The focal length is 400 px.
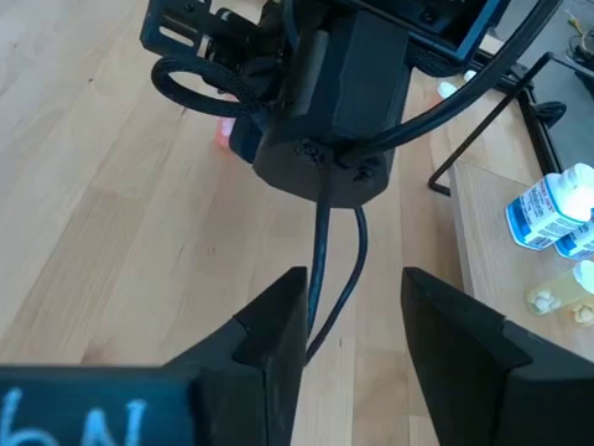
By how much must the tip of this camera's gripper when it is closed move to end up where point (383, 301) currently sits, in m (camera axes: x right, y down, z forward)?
(0.059, 0.050, 0.234)

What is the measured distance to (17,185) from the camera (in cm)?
29.5

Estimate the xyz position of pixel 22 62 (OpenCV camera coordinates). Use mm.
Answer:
(-244, -143, 360)

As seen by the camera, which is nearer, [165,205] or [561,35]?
[165,205]

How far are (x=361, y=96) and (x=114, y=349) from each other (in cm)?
21.8

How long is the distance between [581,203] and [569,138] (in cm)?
276.7

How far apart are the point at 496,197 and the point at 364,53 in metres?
0.329

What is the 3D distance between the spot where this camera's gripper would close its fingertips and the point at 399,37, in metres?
0.100

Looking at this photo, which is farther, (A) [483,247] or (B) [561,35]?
(B) [561,35]

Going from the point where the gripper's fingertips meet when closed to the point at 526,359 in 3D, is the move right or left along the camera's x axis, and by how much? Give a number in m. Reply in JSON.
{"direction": "right", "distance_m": 0.019}

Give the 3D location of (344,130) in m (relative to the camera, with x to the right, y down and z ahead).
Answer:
(0.016, -0.031, 0.135)

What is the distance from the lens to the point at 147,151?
0.350 m

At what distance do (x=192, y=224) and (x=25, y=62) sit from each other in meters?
0.218

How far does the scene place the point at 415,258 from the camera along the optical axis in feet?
1.262

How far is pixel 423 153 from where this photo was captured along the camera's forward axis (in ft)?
1.600

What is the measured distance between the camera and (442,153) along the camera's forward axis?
50.1cm

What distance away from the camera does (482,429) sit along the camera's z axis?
0.065 metres

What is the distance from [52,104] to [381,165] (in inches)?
12.61

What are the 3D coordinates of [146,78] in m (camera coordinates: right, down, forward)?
(-0.150, -0.144, 0.401)

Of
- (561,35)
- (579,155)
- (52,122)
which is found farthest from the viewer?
(561,35)

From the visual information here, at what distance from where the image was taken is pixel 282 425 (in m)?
0.077

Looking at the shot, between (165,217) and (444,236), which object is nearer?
(165,217)

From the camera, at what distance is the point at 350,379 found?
294mm

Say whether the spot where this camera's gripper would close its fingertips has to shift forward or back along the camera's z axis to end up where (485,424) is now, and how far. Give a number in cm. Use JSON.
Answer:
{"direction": "back", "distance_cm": 4.5}

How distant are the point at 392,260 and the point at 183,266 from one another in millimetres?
189

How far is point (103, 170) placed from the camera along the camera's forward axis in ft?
1.066

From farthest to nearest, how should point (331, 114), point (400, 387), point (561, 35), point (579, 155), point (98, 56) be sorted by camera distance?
point (561, 35)
point (579, 155)
point (98, 56)
point (400, 387)
point (331, 114)
